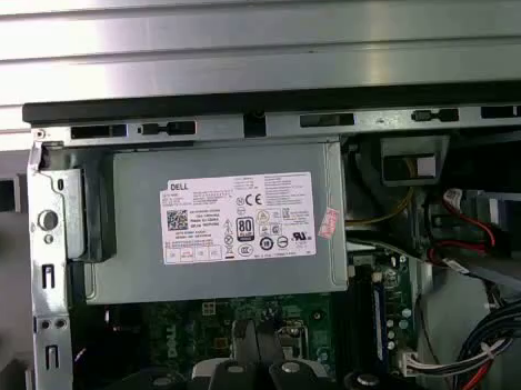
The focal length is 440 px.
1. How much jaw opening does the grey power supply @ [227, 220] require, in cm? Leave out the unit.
7.7
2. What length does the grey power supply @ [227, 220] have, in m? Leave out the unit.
0.116
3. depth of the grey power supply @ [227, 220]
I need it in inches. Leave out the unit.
8.8
